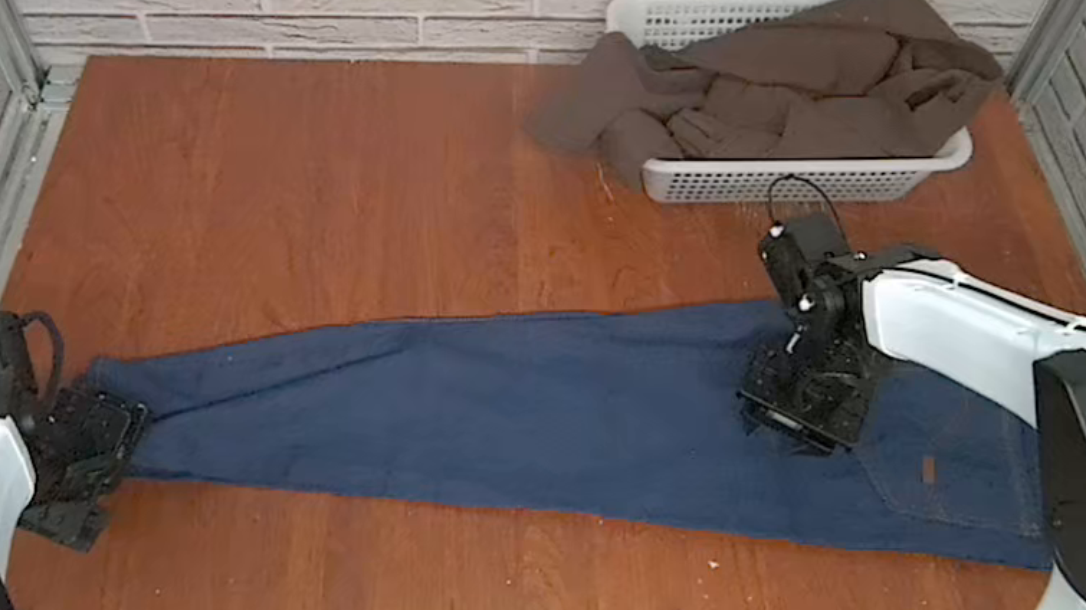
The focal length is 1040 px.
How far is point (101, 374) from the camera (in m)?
0.94
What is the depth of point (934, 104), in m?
1.05
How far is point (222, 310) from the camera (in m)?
1.04
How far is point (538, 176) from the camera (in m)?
1.16
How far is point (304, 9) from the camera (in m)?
1.21
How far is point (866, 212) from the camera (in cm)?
113.0
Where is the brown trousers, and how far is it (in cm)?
(876, 66), 115.1 cm
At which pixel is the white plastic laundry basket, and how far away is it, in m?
(660, 20), 1.203 m
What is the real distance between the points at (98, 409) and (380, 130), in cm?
49.5
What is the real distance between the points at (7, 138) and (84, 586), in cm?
58.4
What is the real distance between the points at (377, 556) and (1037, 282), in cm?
72.2
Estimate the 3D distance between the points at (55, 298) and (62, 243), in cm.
6.9
